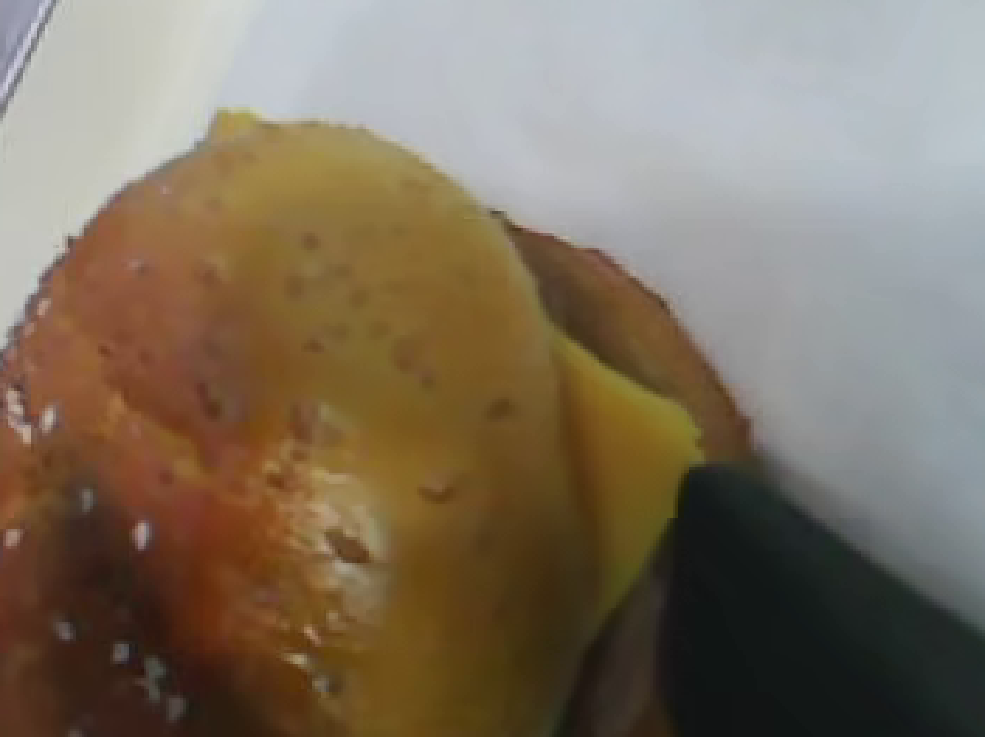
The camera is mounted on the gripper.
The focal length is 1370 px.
In the camera's picture, would you move the gripper up or down to point at the seeded bun at (313, 721)?
A: down
B: up
Answer: A
